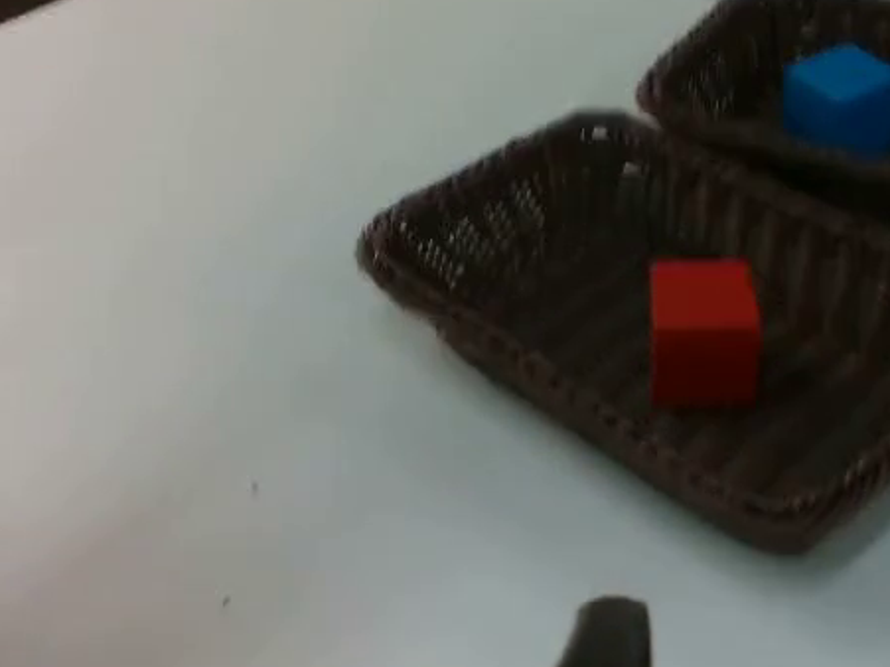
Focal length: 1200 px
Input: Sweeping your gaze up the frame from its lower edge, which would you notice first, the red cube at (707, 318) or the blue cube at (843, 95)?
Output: the red cube
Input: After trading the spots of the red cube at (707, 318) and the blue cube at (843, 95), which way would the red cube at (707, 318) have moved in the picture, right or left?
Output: right
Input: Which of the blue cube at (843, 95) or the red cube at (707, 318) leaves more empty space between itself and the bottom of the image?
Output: the blue cube
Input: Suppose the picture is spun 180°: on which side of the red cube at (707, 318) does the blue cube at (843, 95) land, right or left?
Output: left
